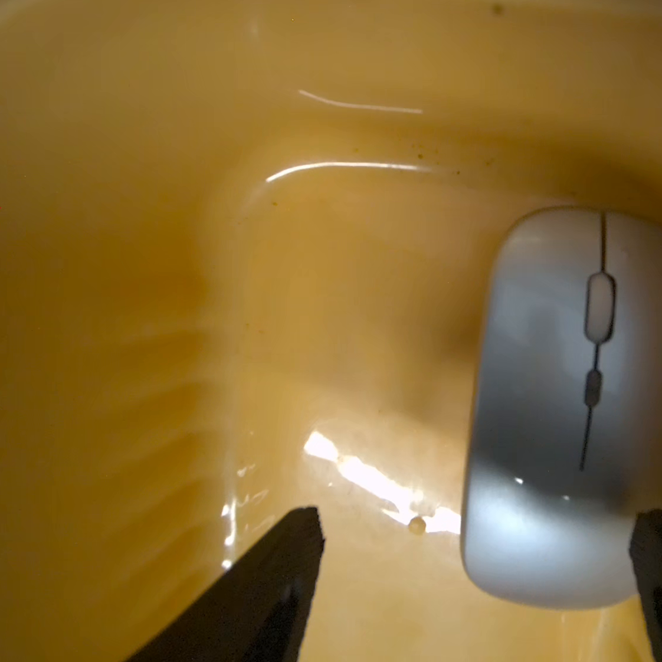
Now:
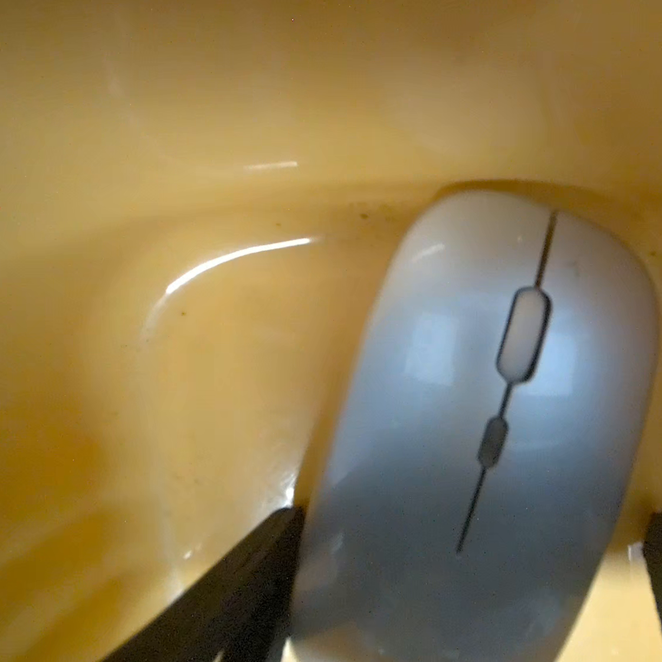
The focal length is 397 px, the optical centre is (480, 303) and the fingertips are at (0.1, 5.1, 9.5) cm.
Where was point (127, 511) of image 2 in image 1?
[210, 338]
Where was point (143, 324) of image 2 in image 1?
[243, 204]
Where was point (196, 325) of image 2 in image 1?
[282, 214]
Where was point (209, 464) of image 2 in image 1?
[271, 321]
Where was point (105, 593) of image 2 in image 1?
[181, 392]
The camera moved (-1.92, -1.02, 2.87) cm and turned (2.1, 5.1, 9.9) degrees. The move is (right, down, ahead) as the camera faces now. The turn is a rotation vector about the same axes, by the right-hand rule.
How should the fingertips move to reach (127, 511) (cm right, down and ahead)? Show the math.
In image 1: (210, 338)
Lens distortion: small, but non-square pixels can throw off triangulation
Depth by eye ≈ 8.8 cm
Right of the camera ≈ -7.8 cm
Down from the camera ≈ 4.3 cm
From the fingertips = (right, down, depth) − fingertips = (-7.8, 4.3, 8.8) − (0.1, 5.1, 9.5) = (-7.9, -0.8, -0.7) cm
Is that point where the fingertips would close? no
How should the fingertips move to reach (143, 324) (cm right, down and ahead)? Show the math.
In image 1: (243, 204)
Lens distortion: small, but non-square pixels can throw off triangulation
Depth by eye ≈ 8.3 cm
Right of the camera = (x − centre x) × depth ÷ focal length = (143 − 480) × 8.3 ÷ 397 = -7.0 cm
Down from the camera = (y − centre y) × depth ÷ focal length = (324 − 303) × 8.3 ÷ 397 = 0.4 cm
From the fingertips = (right, down, depth) − fingertips = (-7.0, 0.4, 8.3) − (0.1, 5.1, 9.5) = (-7.1, -4.7, -1.2) cm
Is that point where the fingertips would close? no
